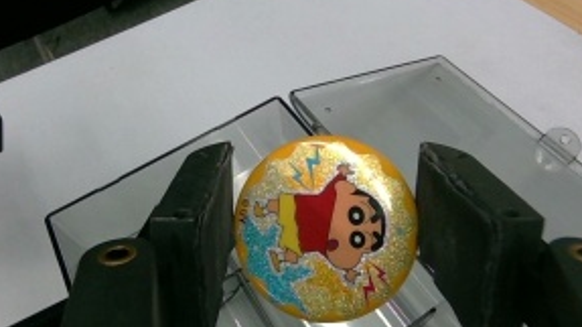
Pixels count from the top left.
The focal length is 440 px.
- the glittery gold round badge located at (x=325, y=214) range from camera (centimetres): 8.5
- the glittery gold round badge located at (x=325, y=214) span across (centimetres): 3.6
